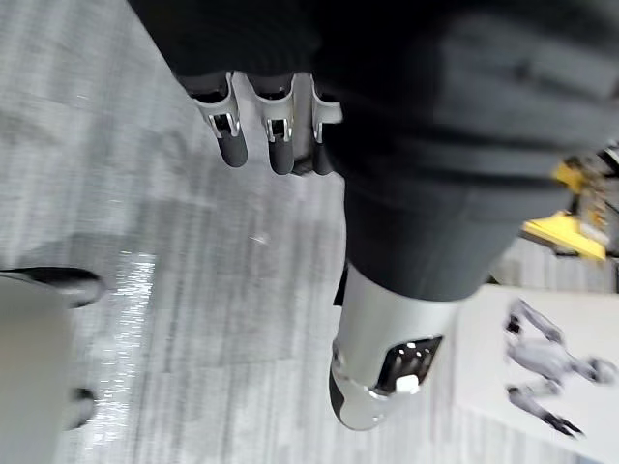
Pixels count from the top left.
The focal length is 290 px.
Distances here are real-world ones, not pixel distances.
The estimated distance from pixel (230, 295) to pixel (543, 45) is 645 millimetres.
As far as I can tell, pixel (144, 305) is 538 millimetres from the camera.
The z-distance from the camera to pixel (230, 295) is 627 millimetres.
In this image, the depth of pixel (543, 45) is roughly 40 millimetres.
As the crow flies, pixel (144, 305) to pixel (73, 75) is 418 millimetres.
From pixel (514, 117) to pixel (141, 258) it is 612 millimetres.
Out of pixel (73, 75) and pixel (461, 393), the one further from the camera is pixel (461, 393).
Checking pixel (514, 117) against pixel (141, 258), the farther from the camera turns out to be pixel (141, 258).
